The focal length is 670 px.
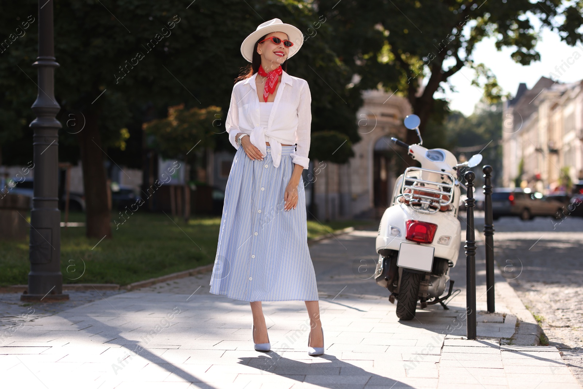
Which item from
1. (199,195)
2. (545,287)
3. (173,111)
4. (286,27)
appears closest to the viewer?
(286,27)

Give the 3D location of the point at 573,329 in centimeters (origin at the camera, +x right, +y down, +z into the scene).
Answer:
(231, 110, 546)

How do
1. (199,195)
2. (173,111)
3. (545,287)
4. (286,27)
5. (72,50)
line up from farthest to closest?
(199,195), (173,111), (72,50), (545,287), (286,27)

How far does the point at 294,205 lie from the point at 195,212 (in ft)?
86.5

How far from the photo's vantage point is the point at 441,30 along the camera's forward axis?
53.4ft

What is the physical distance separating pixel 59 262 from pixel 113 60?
225 inches

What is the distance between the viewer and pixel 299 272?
161 inches

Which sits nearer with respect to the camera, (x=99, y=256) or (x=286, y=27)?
(x=286, y=27)

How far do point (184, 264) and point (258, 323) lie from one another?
5.61 m

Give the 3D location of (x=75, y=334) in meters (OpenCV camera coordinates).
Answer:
(-1.53, 1.00, 4.74)

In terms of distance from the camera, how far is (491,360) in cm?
397

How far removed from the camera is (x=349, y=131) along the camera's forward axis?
82.2ft

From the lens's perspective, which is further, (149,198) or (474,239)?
(149,198)

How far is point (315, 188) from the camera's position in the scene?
1252 inches

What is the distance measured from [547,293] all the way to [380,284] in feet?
10.6

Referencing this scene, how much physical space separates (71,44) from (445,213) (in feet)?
25.3

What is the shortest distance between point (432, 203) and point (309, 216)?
22.2 metres

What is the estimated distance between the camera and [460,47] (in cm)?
1833

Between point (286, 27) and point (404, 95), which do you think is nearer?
point (286, 27)

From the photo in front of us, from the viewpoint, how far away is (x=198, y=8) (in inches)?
428

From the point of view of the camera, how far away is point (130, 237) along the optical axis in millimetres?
13523

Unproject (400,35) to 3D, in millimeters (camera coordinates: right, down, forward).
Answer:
(2633, -3854, 16141)

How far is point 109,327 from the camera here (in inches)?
198
